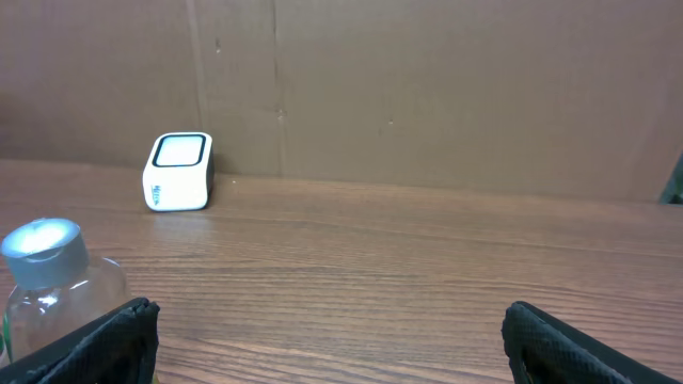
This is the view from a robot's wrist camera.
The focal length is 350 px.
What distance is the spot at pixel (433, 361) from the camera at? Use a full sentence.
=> The distance between the lens and the spot at pixel (433, 361) is 29.5 centimeters.
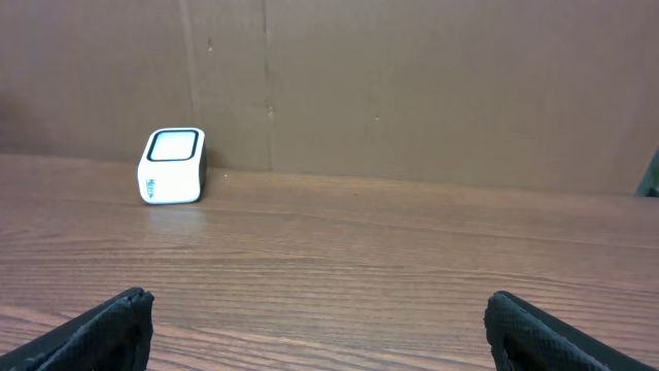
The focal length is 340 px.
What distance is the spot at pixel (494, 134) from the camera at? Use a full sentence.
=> The distance between the lens and the spot at pixel (494, 134) is 57.4 centimeters.
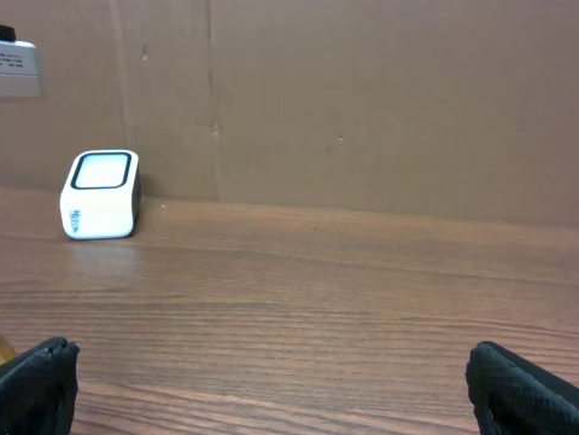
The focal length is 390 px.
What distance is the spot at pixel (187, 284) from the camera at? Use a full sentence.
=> The distance between the lens and the spot at pixel (187, 284) is 43.3 centimeters.
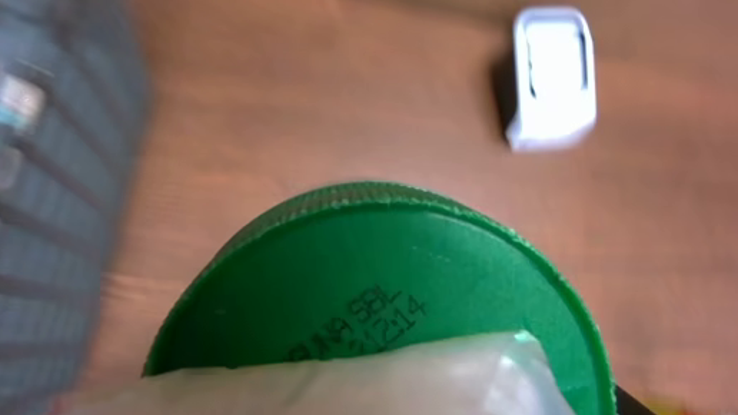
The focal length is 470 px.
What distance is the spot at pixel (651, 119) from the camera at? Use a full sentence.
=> The distance between the lens and the spot at pixel (651, 119) is 59.7 centimeters.
